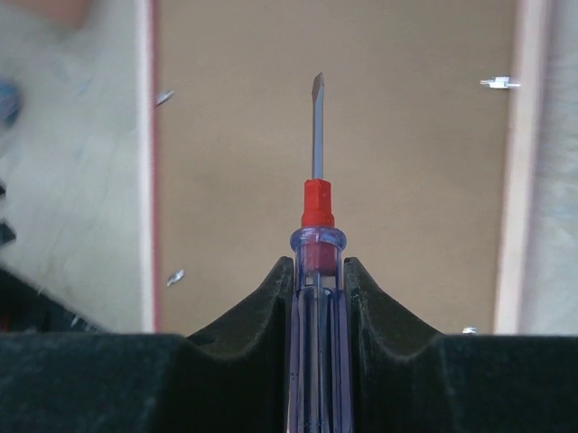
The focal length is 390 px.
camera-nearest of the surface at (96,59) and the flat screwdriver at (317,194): the flat screwdriver at (317,194)
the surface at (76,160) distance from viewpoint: 0.45 meters
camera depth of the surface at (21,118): 0.49 meters
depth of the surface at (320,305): 0.12 meters
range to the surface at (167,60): 0.38 meters
